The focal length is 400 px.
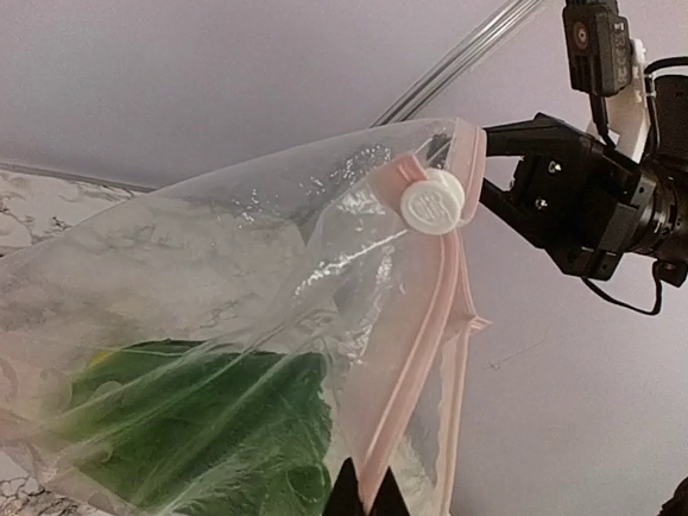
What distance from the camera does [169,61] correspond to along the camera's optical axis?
42.6 cm

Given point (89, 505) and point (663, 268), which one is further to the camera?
point (89, 505)

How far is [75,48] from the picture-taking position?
0.343m

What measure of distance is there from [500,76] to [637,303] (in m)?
0.427

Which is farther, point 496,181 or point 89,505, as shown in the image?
point 496,181

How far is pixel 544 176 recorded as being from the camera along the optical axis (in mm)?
188

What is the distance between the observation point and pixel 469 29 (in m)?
0.596

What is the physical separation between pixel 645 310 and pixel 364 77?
55.4cm

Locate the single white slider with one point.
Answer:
(433,200)

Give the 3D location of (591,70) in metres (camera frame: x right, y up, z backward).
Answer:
(0.122, 0.095, -0.159)

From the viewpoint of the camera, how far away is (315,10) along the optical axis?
460 mm

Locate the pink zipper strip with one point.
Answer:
(427, 328)

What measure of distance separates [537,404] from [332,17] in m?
0.634

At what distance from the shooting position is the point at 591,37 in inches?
5.94

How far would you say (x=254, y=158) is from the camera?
640mm

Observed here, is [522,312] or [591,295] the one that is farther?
[522,312]

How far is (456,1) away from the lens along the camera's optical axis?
53.5 centimetres

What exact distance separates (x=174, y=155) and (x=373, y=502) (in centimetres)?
58.1

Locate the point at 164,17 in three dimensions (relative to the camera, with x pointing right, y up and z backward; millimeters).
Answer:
(-209, 276, -374)
